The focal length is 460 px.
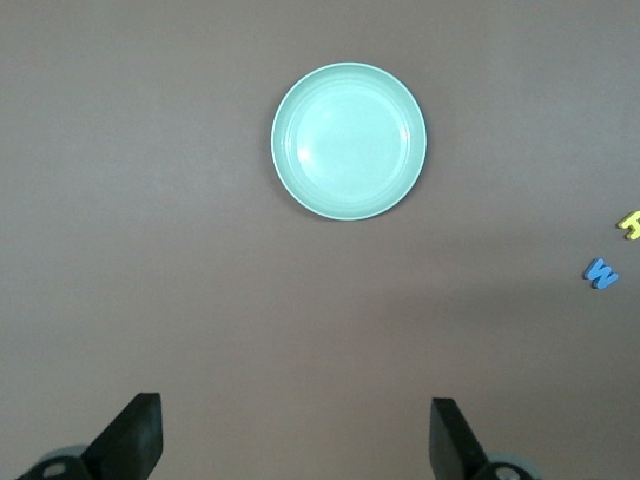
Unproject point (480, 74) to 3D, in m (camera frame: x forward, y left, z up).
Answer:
(0.601, -0.212, 0.218)

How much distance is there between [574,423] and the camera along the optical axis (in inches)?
25.49

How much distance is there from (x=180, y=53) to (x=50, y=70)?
0.176 metres

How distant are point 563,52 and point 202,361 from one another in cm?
64.5

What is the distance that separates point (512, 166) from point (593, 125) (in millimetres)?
121

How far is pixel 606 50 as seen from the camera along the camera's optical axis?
1.957 feet

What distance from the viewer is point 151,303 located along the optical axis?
63.8cm

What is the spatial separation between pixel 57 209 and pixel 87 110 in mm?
141

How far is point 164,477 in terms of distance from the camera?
0.664 metres

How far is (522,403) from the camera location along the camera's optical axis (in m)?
0.645

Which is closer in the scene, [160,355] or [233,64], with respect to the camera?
[233,64]

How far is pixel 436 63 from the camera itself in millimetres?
601

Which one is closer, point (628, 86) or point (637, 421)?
point (628, 86)

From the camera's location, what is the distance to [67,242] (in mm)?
631

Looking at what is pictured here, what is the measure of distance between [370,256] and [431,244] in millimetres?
85

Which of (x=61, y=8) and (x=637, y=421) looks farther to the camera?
(x=637, y=421)

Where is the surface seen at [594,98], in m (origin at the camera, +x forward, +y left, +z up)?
(0.603, -0.366, 0.188)

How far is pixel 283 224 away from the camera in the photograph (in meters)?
0.625

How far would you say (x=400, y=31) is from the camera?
0.598 m

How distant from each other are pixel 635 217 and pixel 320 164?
0.436 metres

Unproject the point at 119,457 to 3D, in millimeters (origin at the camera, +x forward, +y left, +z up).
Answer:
(120, 53, -58)
